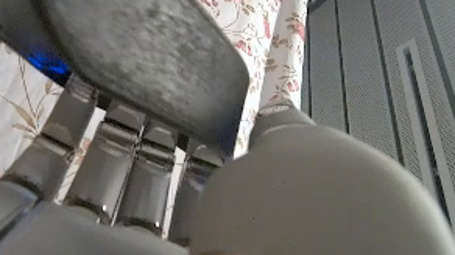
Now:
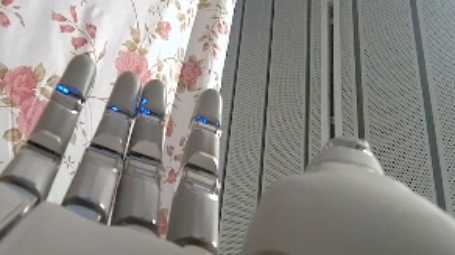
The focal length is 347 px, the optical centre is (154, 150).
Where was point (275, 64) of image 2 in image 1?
[353, 119]
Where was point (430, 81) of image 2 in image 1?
out of view
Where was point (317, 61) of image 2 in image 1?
[403, 110]
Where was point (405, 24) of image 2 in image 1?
out of view
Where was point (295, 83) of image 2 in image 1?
[381, 136]
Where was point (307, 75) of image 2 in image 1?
[394, 126]
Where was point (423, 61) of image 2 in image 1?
out of view
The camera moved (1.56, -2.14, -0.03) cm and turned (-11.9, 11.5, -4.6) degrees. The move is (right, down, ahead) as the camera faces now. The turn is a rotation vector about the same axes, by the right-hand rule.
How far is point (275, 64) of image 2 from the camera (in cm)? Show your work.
In image 1: (353, 119)
Lens distortion: small, but non-square pixels can throw off triangulation
Depth ≈ 161.0 cm
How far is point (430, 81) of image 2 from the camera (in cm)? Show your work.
In image 1: out of view, so can't triangulate
Depth ≈ 111.4 cm
